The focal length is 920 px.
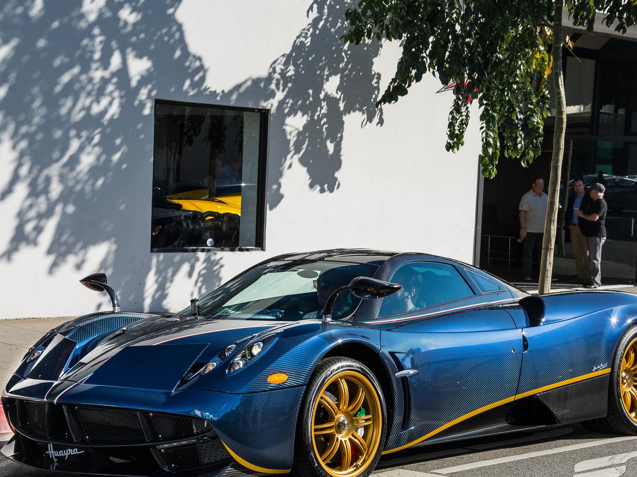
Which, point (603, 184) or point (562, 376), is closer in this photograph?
point (562, 376)

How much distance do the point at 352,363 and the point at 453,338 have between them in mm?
825

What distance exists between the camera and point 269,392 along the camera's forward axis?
14.1 ft

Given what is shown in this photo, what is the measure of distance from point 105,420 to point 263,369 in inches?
30.2

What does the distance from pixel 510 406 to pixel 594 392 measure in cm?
77

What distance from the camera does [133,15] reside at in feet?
35.5

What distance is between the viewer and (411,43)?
11.4m

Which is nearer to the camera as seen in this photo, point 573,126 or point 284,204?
point 284,204

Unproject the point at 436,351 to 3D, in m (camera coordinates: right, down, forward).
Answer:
(0.64, 0.62, 5.05)

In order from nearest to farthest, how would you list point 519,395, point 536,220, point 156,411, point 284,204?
1. point 156,411
2. point 519,395
3. point 284,204
4. point 536,220

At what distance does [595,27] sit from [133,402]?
1254 cm

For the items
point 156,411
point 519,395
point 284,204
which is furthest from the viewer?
point 284,204

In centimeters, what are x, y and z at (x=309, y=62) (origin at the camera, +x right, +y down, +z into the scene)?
(-12, -234, 1224)

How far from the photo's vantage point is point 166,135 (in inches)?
447

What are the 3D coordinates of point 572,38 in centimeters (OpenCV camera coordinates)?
(443, -351, 1612)

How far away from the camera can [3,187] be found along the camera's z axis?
10.0 m

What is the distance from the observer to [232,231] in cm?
1200

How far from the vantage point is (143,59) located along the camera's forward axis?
35.9 ft

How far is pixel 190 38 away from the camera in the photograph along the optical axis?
1125 cm

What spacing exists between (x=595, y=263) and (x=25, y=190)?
921 centimetres

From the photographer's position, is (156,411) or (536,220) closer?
(156,411)

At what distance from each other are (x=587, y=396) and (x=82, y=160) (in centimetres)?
672

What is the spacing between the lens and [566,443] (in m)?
5.89
